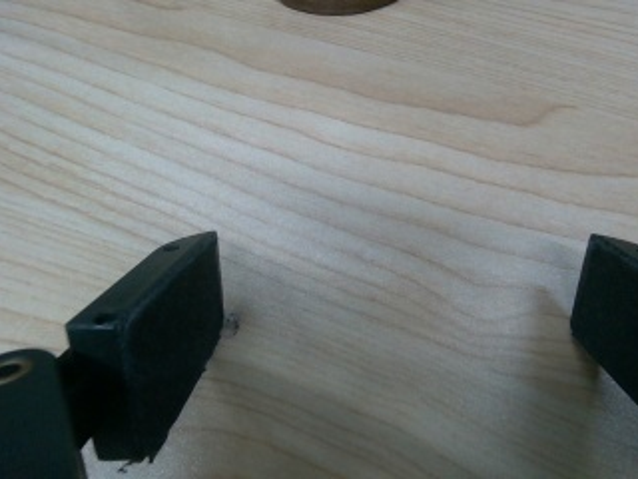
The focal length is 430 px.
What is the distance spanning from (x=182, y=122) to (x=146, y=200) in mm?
28

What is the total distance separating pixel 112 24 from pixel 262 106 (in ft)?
0.223

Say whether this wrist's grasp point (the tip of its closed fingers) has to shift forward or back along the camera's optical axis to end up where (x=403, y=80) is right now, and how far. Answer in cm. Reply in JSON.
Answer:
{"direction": "forward", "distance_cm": 2.3}

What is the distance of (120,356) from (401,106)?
10.3 cm

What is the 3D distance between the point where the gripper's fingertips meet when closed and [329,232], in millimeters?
18

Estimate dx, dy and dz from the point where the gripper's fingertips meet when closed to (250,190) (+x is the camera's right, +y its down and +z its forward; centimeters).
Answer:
(-3.7, -2.2, 0.9)

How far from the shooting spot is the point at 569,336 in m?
0.095

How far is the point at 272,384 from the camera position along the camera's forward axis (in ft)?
0.317

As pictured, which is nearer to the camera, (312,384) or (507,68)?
(312,384)

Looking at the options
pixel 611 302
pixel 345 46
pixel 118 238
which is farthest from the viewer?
pixel 345 46

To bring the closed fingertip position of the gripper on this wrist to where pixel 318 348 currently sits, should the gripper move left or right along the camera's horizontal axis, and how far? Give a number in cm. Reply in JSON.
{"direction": "left", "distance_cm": 1.8}

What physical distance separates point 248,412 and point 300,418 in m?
0.011

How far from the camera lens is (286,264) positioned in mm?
109

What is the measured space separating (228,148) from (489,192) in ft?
0.245

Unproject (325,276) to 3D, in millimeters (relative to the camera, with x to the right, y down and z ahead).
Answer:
(2, 9, 107)

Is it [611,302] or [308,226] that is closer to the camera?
[611,302]

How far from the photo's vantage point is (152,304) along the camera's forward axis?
0.066 meters

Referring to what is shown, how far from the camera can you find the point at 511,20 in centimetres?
14.4

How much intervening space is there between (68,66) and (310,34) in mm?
80

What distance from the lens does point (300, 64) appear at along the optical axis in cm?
14.1

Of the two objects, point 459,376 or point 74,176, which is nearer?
point 459,376

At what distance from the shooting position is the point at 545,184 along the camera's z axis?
0.113 metres

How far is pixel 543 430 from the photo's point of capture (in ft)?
0.286

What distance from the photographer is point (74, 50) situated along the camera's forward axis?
15.1cm

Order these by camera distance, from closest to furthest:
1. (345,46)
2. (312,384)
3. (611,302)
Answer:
1. (611,302)
2. (312,384)
3. (345,46)

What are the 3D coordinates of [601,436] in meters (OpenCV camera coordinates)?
(0.059, 0.041, 0.085)

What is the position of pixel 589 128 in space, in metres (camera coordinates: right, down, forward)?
(0.079, -0.033, 0.121)
